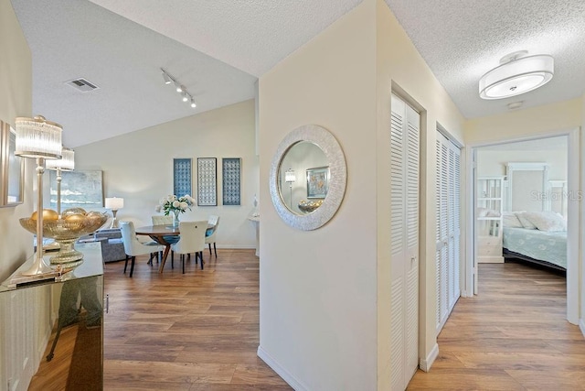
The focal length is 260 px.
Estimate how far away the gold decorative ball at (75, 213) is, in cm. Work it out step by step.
Edge pixels: (61, 214), (86, 211)
Actual span ≈ 17.0 cm
Apparent span = √((86 - 61)² + (214 - 211)²) = 25 px
Depth = focal length · actual span / apparent span = 260 · 17.0 / 25 = 176.8 cm
